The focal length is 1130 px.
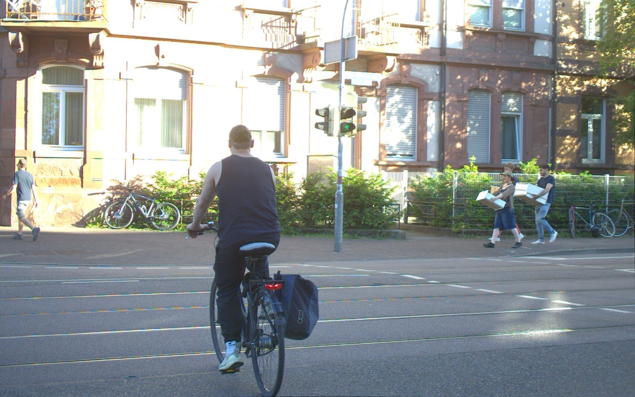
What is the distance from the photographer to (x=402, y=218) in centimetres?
2575

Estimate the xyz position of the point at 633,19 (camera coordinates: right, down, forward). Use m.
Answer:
(8.88, -4.86, 31.66)

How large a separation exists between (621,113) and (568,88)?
222cm

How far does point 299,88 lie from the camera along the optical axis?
28818 millimetres

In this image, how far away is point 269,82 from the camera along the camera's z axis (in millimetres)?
28623

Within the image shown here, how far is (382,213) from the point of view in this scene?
25.5m

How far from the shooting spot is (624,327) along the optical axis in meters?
11.5

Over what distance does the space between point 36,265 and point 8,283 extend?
390 cm

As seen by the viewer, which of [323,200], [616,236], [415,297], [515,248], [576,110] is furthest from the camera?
[576,110]

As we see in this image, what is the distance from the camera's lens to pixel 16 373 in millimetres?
8109

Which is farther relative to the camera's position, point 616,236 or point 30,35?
point 616,236

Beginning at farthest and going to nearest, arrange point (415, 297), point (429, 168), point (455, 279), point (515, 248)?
point (429, 168) → point (515, 248) → point (455, 279) → point (415, 297)

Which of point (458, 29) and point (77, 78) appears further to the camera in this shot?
point (458, 29)

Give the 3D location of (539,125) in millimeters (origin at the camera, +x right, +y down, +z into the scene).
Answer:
(6390, -1964, 32337)

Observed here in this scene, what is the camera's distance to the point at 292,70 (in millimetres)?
28645

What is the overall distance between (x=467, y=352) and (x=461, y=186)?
1762cm

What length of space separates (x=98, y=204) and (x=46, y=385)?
18.9 m

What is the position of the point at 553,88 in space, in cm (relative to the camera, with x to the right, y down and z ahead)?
(684, -303, 3253)

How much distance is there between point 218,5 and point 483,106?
333 inches

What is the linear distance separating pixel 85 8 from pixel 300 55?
5570mm

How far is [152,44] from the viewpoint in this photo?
1051 inches

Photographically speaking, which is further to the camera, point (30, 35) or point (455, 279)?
point (30, 35)

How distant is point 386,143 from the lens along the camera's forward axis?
30045 millimetres
